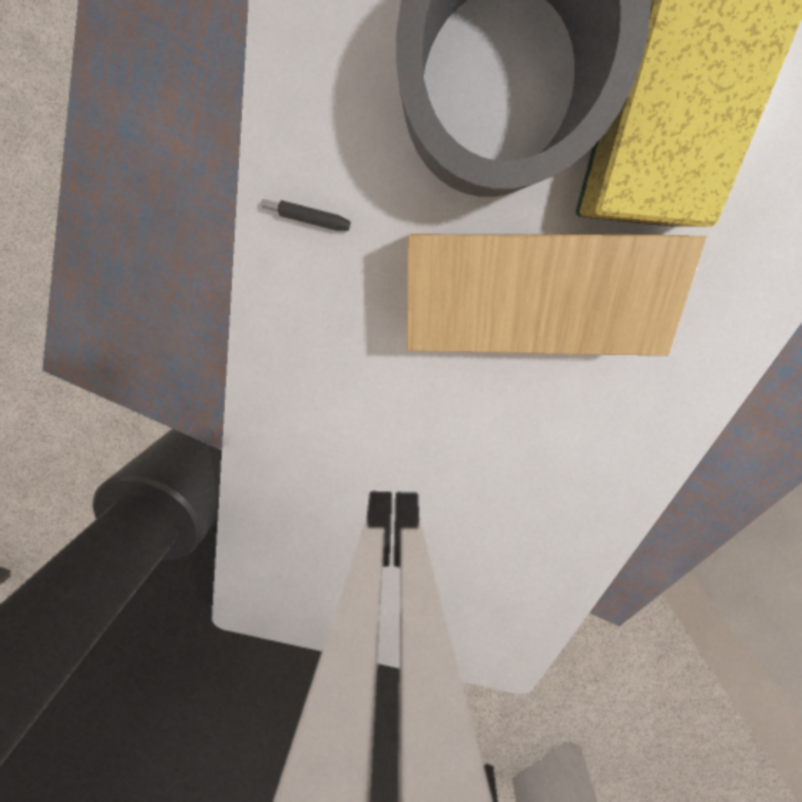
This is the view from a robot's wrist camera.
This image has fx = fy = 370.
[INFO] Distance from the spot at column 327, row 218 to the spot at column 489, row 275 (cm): 10
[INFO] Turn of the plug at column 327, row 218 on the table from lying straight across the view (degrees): 13
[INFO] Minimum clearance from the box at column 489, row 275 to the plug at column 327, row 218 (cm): 4
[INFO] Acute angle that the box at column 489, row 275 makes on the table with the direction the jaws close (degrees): 2
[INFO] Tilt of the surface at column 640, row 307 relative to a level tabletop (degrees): 0
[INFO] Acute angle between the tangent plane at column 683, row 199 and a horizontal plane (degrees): 0
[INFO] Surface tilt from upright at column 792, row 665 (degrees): 0
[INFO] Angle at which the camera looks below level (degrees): 65
